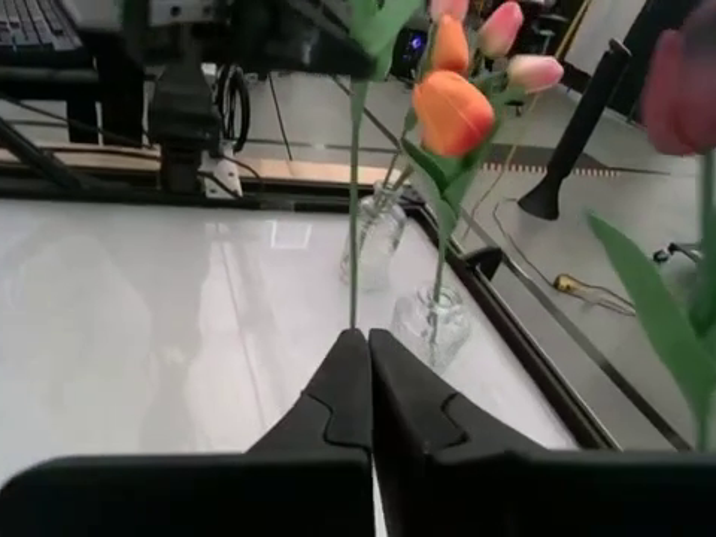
<question>Depth estimate for the point at (69, 33), please.</question>
<answer>84.8 cm</answer>
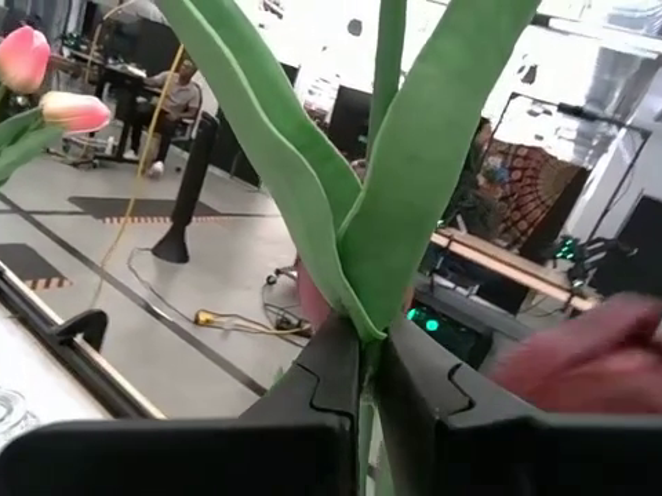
<question>Depth estimate for the point at (181, 339), please.</question>
<answer>222.6 cm</answer>
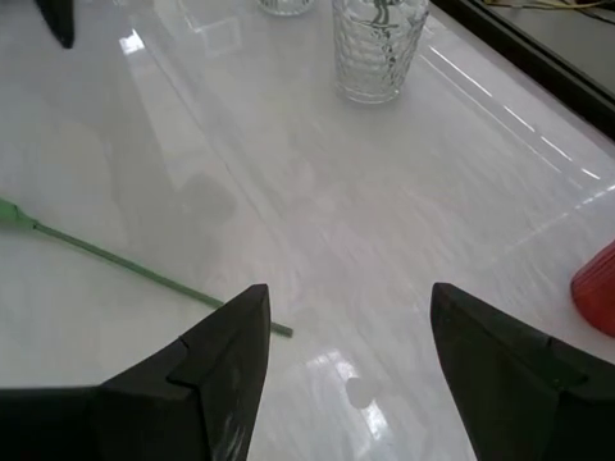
<question>Depth estimate for the point at (12, 278), please.</question>
<answer>27.0 cm</answer>
